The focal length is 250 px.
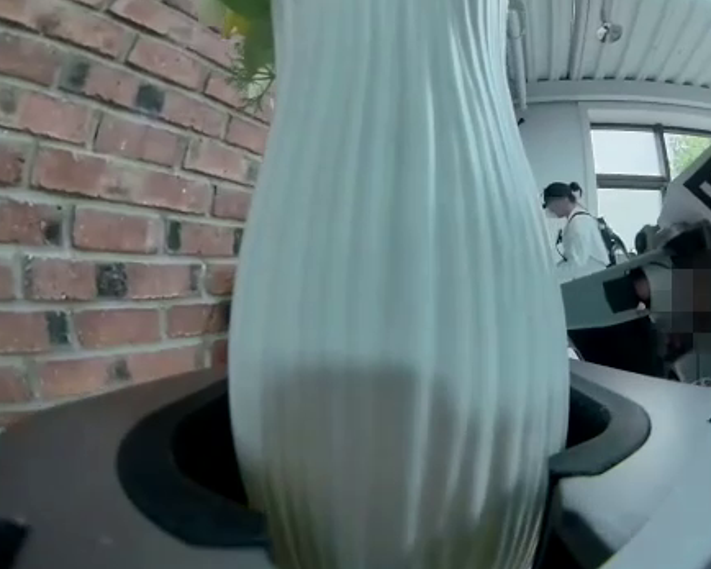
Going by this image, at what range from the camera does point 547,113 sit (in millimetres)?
1739

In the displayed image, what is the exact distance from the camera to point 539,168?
6.186 feet

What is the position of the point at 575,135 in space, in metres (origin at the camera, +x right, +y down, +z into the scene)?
(2.218, -1.480, 1.621)

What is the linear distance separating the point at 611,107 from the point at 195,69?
336.4cm

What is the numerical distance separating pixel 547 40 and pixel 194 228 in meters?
2.874

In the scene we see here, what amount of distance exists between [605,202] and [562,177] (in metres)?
0.668

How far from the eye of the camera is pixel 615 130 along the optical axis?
1.487m

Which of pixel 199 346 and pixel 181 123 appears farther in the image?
pixel 199 346

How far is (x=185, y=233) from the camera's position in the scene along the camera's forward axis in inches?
13.04

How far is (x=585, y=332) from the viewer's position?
12.7 centimetres

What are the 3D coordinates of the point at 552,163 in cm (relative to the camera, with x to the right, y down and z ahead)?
(196.5, -118.6, 180.7)

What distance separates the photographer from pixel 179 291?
13.28 inches

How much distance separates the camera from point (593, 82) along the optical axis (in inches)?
50.43

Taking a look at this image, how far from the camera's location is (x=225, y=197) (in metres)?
0.368

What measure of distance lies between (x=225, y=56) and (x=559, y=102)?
3.131 meters

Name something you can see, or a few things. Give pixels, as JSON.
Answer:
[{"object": "white ribbed vase", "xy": [395, 287]}]
